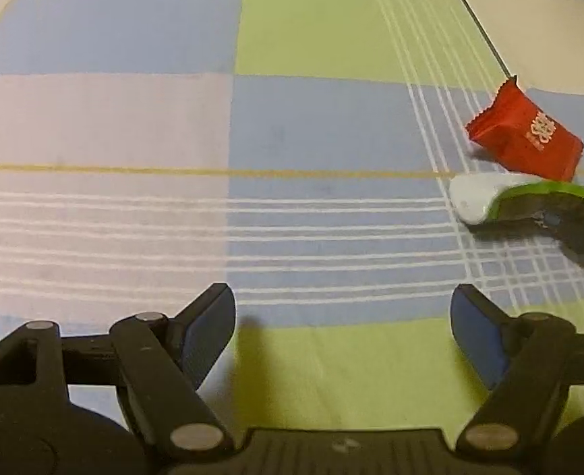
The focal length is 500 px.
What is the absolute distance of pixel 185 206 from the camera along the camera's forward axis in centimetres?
21.5

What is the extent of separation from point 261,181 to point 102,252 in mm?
77

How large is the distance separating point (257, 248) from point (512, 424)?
0.151m

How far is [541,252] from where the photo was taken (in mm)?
216

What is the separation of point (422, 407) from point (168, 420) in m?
0.127

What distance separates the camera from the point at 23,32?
0.276 m

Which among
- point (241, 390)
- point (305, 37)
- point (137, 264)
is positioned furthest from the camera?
point (305, 37)

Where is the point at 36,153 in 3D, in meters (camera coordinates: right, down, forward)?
(-0.126, -0.037, 0.223)

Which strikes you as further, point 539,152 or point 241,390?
point 539,152

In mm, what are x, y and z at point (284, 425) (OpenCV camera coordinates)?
(-4, 66, 167)

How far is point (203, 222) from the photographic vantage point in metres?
0.212

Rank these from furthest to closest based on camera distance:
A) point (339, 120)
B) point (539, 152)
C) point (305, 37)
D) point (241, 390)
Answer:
1. point (305, 37)
2. point (339, 120)
3. point (539, 152)
4. point (241, 390)

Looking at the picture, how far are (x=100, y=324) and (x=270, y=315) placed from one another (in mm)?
66

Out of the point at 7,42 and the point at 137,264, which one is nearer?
the point at 137,264

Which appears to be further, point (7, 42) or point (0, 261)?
point (7, 42)

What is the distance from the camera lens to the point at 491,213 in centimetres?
19.7

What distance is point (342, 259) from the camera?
20.7 cm

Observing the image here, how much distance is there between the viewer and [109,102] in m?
0.246

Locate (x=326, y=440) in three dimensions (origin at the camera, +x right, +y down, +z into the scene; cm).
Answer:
(0.4, 2.8, 6.4)

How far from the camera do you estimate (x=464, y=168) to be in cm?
24.4

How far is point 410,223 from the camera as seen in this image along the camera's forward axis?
8.69 inches

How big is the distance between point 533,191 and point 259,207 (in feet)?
0.384
